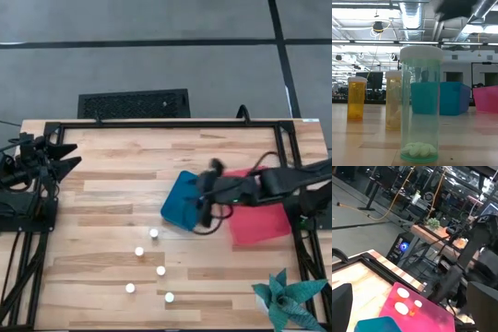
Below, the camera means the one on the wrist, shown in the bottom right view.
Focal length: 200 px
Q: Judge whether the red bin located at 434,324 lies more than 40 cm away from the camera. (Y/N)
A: Y
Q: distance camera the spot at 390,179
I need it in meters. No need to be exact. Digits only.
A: 4.10
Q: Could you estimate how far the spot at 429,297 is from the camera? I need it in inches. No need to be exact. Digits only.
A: 32
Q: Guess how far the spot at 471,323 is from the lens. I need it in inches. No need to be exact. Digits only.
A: 32
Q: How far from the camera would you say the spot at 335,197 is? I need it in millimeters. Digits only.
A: 4546
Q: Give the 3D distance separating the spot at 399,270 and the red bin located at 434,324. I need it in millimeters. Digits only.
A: 375
